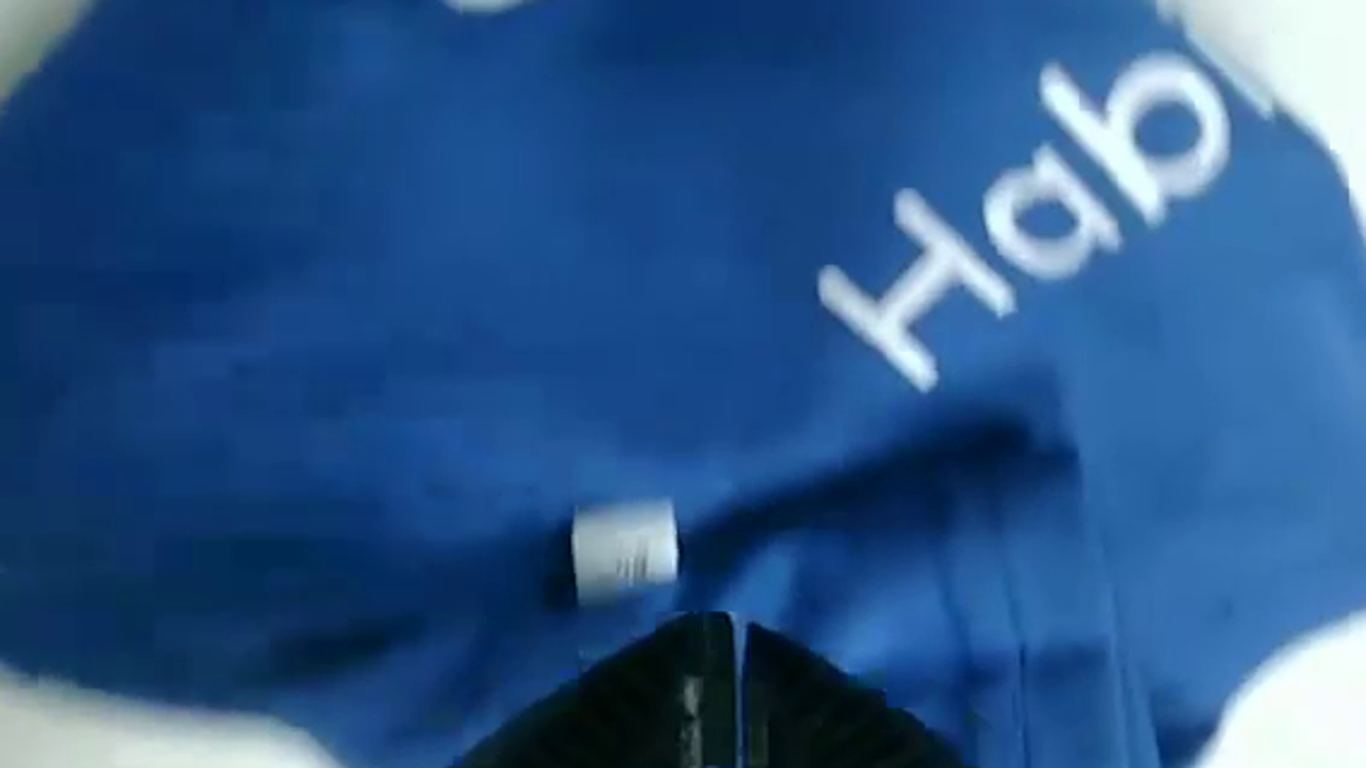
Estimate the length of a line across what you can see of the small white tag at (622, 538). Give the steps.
Physical span ≈ 1.3 cm
Opposite edges: (618, 504), (630, 592)
Span in the image = √((630 - 618)² + (592 - 504)²) = 89 px
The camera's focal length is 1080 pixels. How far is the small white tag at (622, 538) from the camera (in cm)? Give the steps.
Depth = focal length · physical span / span in the image = 1080 · 1.3 / 89 = 15.8 cm
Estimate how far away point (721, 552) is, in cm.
15.1
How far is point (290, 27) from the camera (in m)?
0.127
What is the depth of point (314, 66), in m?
0.127
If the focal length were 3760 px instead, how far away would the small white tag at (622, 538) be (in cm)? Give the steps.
Depth = focal length · physical span / span in the image = 3760 · 1.3 / 89 = 54.9 cm
